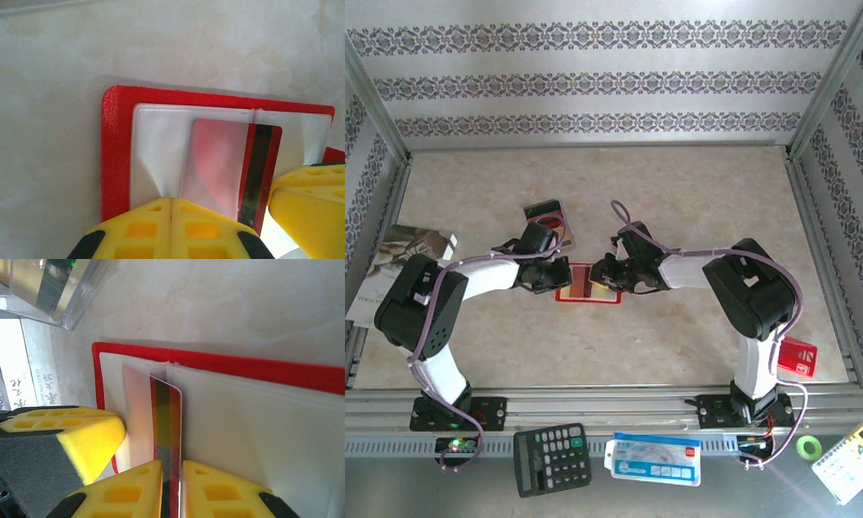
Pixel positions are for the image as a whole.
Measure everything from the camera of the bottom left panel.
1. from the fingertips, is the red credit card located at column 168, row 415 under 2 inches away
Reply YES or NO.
YES
